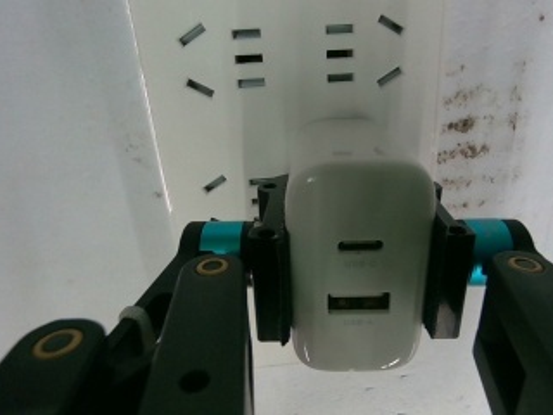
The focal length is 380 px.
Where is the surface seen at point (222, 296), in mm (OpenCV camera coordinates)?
(-9, 16, 67)

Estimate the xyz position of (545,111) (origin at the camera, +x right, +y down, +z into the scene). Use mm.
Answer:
(105, -37, 137)

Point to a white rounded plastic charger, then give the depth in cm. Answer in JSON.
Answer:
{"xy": [356, 267], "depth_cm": 8.3}

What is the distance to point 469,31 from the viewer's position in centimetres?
12.6

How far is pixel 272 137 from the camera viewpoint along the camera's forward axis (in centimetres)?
11.2

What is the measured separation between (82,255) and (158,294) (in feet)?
0.320

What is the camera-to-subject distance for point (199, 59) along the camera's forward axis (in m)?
0.104

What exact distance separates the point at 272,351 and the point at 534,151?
0.146m

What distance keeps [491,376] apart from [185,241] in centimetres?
7.0

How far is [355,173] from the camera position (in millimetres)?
76

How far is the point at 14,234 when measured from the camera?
6.09 inches

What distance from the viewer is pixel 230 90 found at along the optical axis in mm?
107

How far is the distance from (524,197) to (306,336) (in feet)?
0.396

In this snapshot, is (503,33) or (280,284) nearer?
(280,284)

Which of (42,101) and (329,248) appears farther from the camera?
(42,101)

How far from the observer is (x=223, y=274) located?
7.3 centimetres

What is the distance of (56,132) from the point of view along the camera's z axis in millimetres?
139

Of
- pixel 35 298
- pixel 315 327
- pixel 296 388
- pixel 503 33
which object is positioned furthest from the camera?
pixel 296 388
